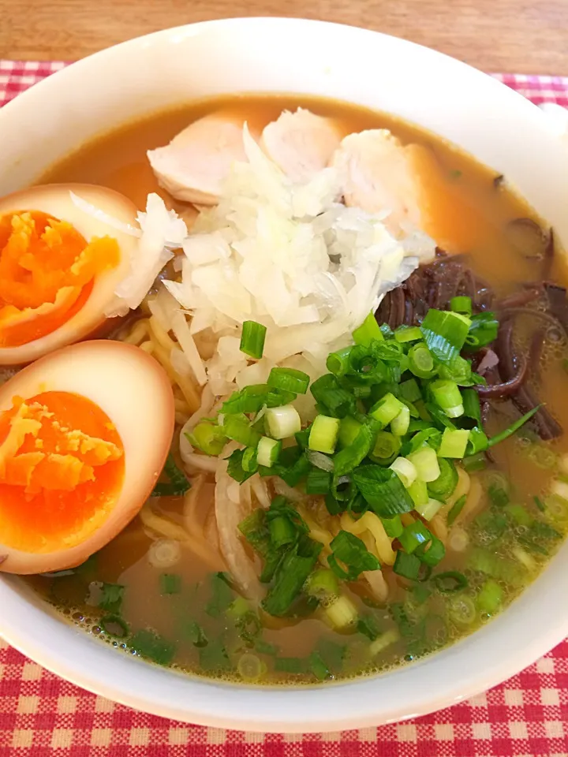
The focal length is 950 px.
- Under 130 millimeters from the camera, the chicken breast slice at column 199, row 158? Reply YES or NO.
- NO
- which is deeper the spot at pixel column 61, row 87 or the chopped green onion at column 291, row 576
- The spot at pixel column 61, row 87.
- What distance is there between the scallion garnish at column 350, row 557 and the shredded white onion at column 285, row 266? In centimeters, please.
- Straight line: 7.5 centimeters.
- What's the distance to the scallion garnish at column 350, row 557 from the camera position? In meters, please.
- Around 0.215 meters.
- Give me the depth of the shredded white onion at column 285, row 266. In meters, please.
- Roughly 0.242 meters.
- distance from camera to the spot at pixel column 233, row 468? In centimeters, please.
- 22.2 centimeters.
